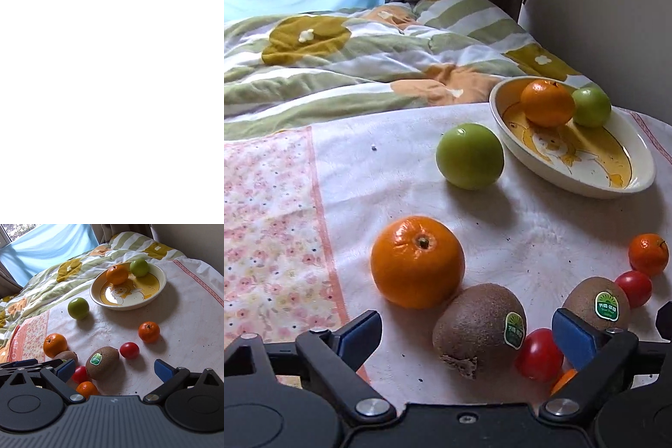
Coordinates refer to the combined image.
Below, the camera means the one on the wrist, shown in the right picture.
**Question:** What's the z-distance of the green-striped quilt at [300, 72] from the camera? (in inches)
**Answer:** 24.1

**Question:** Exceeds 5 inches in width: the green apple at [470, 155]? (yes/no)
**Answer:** No.

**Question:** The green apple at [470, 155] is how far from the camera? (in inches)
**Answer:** 9.6

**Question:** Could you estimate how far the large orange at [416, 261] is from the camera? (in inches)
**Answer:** 7.1

